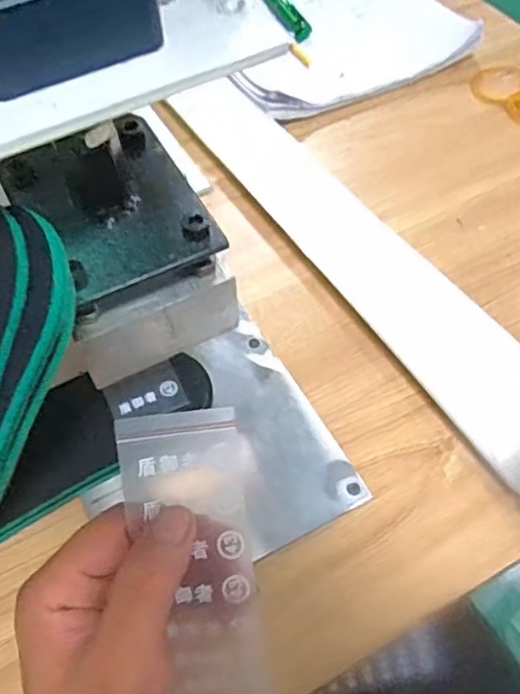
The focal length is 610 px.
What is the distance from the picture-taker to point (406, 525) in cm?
32.4

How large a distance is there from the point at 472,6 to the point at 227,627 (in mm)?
581

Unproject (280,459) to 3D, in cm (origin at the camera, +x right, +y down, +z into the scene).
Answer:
(1.1, 6.4, 34.1)

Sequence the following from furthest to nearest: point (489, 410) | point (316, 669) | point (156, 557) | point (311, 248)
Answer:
point (311, 248)
point (489, 410)
point (316, 669)
point (156, 557)

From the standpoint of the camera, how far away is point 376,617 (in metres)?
0.30

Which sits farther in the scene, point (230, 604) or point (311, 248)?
point (311, 248)

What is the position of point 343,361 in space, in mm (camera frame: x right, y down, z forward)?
(53, 10, 387)

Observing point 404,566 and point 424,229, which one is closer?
point 404,566

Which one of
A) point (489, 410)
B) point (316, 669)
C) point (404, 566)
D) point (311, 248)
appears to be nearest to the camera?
point (316, 669)

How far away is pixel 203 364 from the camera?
0.38 m

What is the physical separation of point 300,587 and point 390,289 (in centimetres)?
19.8

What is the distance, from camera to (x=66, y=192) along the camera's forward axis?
28.0 centimetres

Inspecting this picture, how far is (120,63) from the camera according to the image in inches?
8.20

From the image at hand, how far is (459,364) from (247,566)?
0.669ft

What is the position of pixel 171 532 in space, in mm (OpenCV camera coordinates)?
(-31, 65, 208)

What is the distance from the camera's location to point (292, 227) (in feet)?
1.43

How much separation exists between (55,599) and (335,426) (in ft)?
0.65

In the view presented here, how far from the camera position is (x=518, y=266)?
1.411 feet

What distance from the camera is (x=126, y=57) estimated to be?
20.8cm

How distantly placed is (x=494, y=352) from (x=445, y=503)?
0.325 ft

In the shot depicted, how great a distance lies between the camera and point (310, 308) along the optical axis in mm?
410

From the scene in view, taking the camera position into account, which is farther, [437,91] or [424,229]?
[437,91]
